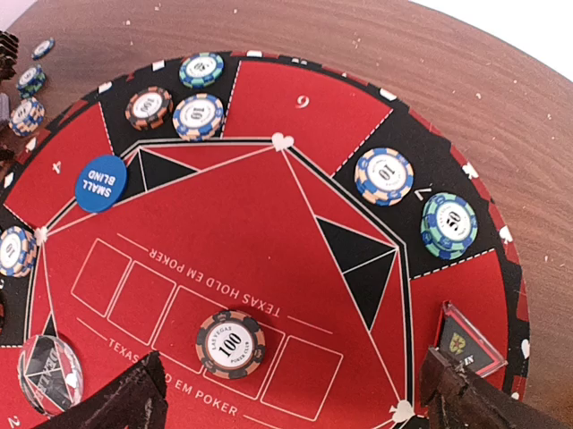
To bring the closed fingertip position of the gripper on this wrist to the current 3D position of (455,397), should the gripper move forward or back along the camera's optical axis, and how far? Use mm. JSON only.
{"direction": "back", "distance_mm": 23}

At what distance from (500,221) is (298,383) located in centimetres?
19.1

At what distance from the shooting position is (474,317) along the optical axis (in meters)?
0.174

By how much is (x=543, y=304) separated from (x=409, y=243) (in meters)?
0.137

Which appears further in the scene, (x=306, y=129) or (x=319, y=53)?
(x=319, y=53)

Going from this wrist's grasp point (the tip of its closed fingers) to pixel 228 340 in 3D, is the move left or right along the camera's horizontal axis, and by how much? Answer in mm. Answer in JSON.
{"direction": "left", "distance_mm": 37}

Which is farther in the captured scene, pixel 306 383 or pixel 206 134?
pixel 206 134

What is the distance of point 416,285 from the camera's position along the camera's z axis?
183 millimetres

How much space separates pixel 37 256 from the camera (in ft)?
0.587

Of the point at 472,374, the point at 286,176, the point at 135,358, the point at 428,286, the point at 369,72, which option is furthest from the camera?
the point at 369,72

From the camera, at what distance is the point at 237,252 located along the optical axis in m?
0.188

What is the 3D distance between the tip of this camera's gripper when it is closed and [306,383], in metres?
0.082

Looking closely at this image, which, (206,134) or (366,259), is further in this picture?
(206,134)

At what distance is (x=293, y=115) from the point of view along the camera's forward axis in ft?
0.751

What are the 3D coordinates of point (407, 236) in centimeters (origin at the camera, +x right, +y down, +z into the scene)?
(7.9, 1.6, 19.5)

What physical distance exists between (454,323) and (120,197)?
0.247m

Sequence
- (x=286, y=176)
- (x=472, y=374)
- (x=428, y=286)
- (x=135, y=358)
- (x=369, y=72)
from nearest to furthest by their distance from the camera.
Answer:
(x=472, y=374)
(x=135, y=358)
(x=428, y=286)
(x=286, y=176)
(x=369, y=72)

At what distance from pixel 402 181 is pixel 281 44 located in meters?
0.181

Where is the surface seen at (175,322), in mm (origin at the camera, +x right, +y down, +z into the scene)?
(-71, 68, 170)

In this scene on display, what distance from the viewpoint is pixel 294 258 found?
0.188 m

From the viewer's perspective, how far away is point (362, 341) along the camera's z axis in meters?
0.169

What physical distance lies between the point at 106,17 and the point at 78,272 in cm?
34.2

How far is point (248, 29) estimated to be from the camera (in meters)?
0.277

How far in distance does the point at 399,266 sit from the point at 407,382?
7.6 cm

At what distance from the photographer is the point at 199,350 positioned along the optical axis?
0.510 ft

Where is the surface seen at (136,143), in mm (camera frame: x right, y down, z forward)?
(-123, -55, 217)

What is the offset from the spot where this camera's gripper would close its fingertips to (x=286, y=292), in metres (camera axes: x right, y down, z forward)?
(-0.004, -0.006, 0.088)
